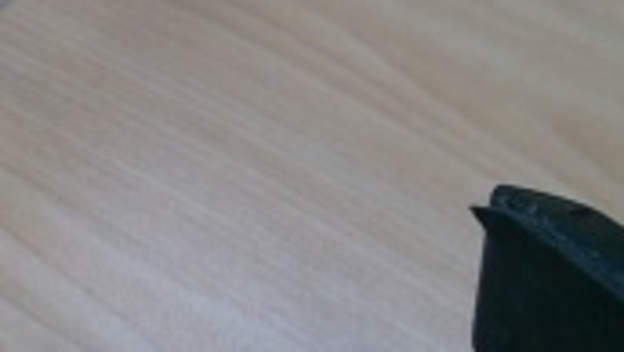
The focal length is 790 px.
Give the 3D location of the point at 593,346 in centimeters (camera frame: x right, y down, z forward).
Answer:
(2.7, 1.7, 8.3)

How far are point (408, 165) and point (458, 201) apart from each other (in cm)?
1.5

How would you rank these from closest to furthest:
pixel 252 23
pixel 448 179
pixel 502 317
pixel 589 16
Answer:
pixel 502 317 < pixel 448 179 < pixel 252 23 < pixel 589 16

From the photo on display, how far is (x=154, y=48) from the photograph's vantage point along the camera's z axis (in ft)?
0.70

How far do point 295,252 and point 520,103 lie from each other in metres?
0.08

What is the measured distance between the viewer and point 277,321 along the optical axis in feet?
0.57

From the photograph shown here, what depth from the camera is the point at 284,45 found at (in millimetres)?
225

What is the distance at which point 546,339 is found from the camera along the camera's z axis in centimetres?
9.0

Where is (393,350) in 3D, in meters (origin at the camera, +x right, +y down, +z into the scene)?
(0.017, 0.038, 0.176)

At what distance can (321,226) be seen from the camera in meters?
0.19

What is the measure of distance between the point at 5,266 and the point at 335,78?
103 millimetres

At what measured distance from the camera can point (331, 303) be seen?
0.18m

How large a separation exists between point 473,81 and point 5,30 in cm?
13.1

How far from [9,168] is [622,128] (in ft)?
0.53

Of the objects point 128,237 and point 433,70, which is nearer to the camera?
point 128,237

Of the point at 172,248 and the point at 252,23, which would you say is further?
the point at 252,23

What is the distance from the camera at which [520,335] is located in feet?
0.31

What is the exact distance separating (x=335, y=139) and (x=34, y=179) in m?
0.08

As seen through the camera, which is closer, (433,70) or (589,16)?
(433,70)

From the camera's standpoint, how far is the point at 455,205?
0.20m

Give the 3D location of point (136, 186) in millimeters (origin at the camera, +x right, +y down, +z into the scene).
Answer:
(-43, 3, 187)

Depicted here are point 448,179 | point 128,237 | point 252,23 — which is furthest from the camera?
point 252,23

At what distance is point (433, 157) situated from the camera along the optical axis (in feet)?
0.69
